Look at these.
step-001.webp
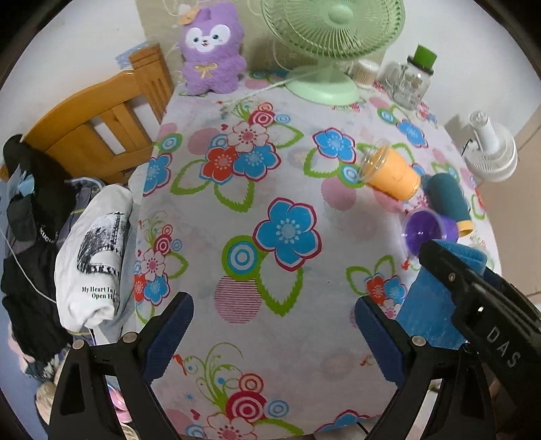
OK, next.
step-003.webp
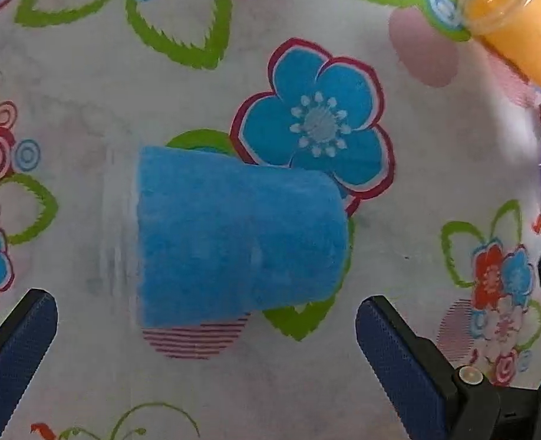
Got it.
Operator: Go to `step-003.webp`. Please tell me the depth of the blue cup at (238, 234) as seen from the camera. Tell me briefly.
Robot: Roughly 10.8 centimetres from the viewpoint.
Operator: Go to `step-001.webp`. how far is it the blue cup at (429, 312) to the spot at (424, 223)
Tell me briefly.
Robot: roughly 18.5 centimetres
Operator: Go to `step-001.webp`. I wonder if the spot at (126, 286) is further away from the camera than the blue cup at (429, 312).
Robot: Yes.
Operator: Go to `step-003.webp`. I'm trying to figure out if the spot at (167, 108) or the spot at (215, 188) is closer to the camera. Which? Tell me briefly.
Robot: The closer one is the spot at (215, 188).
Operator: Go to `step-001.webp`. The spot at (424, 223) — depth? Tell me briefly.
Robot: Its depth is about 23.4 centimetres.
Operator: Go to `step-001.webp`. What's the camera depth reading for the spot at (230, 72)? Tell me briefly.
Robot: It's about 32.2 centimetres away.
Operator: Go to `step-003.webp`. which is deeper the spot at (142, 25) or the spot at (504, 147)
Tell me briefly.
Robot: The spot at (504, 147) is further away.
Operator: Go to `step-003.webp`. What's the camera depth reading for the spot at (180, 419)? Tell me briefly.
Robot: 15.9 centimetres, roughly.
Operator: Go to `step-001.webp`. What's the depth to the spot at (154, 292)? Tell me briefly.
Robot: The camera is 23.8 centimetres from the spot at (154, 292).
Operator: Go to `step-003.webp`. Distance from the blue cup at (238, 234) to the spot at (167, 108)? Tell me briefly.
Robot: The distance is about 9.1 centimetres.
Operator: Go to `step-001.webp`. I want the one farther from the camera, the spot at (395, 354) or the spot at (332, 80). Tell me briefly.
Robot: The spot at (332, 80) lies farther out.
